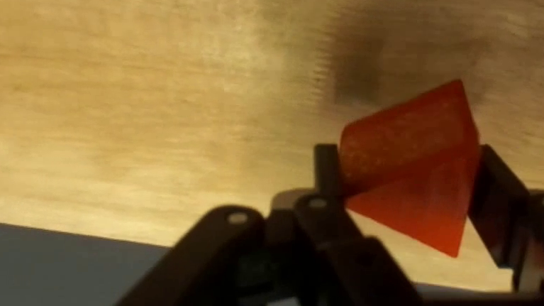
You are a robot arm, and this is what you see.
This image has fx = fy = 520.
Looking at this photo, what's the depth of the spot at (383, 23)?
approximately 0.183m
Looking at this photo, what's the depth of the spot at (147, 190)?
approximately 0.246m
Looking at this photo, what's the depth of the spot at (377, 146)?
approximately 0.157m
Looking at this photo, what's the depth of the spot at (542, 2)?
approximately 0.171m
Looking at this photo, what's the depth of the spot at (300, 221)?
approximately 0.119m
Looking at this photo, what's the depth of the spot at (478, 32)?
approximately 0.180m
